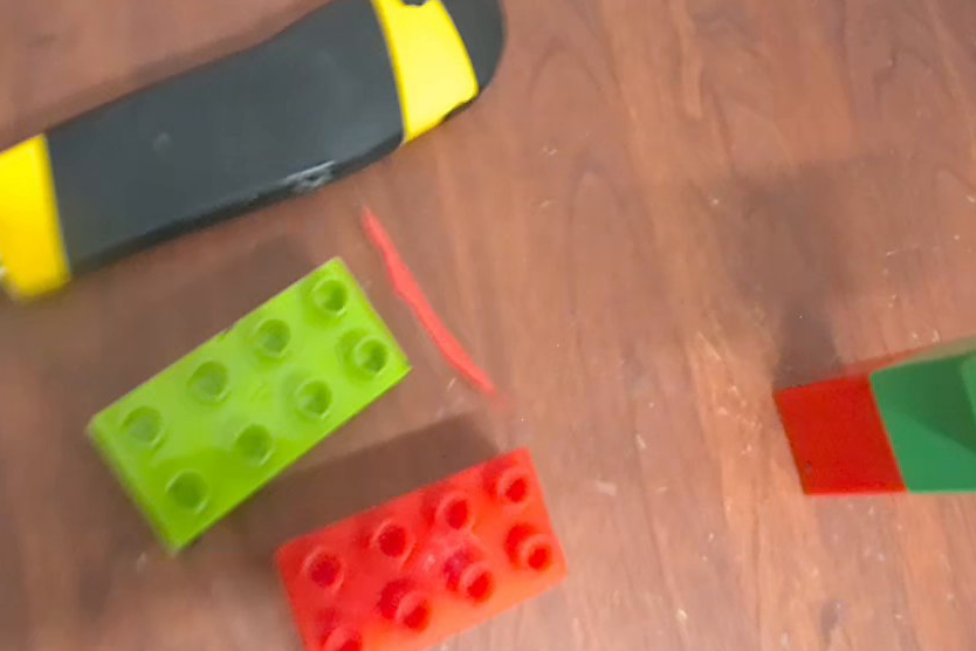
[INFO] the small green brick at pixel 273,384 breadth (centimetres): 3.1
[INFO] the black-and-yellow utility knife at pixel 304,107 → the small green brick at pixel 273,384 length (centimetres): 6.5
